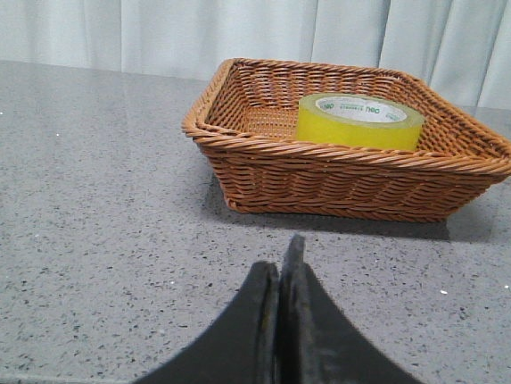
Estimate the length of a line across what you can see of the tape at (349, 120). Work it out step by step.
True size ≈ 10.3 cm
Edges: (298, 114), (421, 127)
Size in the image = √((421 − 298)² + (127 − 114)²) = 124 px
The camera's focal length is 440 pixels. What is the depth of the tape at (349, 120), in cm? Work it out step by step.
Depth = focal length × true size ÷ size in the image = 440 × 10.3 ÷ 124 = 36.5 cm
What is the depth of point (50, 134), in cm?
44.3
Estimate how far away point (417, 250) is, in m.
0.305
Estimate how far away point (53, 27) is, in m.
0.711
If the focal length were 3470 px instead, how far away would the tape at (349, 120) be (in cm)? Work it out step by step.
Depth = focal length × true size ÷ size in the image = 3470 × 10.3 ÷ 124 = 288.2 cm
